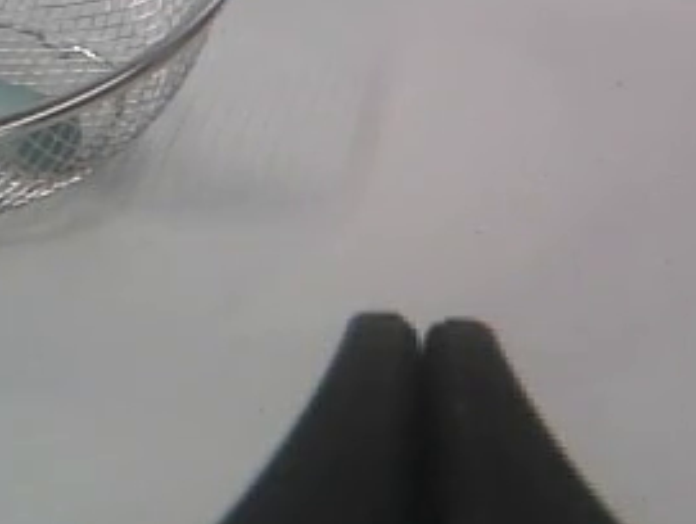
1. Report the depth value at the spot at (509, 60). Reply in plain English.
That's 440 millimeters.
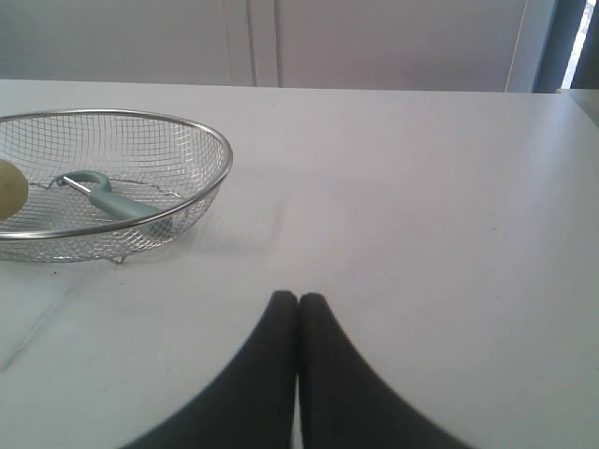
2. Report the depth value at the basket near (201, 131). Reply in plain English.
That's 443 millimeters.
